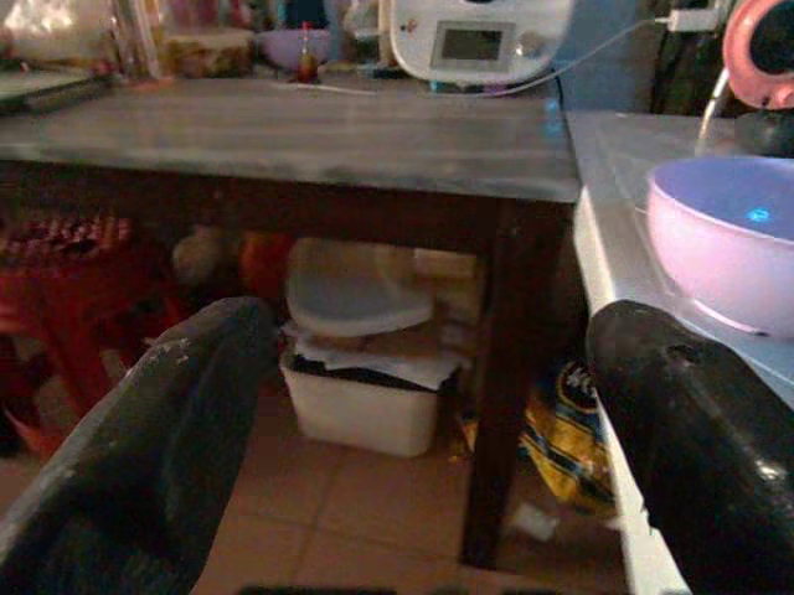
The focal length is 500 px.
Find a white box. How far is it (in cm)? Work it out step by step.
Pixel: (345, 412)
Edges: (289, 390), (433, 433)
Apparent size = √((433 - 289)² + (433 - 390)²) = 150 px
Actual size ≈ 29.1 cm
Distance = focal length · actual size / apparent size = 500 · 29.1 / 150 = 97.0 cm
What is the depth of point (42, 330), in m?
0.821
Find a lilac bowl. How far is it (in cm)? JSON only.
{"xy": [723, 263], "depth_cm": 22.6}
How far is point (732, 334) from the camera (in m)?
0.251
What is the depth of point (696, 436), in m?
0.066
